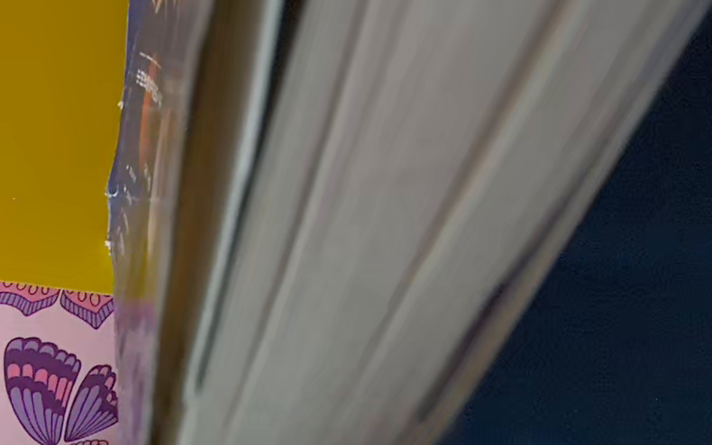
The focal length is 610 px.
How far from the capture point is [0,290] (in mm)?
590

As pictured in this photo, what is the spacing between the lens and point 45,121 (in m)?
0.219

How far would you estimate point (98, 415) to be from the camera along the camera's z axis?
2.277 ft

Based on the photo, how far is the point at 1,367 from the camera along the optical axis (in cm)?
61.3

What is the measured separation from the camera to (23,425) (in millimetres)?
645

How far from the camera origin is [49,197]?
0.226m

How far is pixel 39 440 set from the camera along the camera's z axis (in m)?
0.660
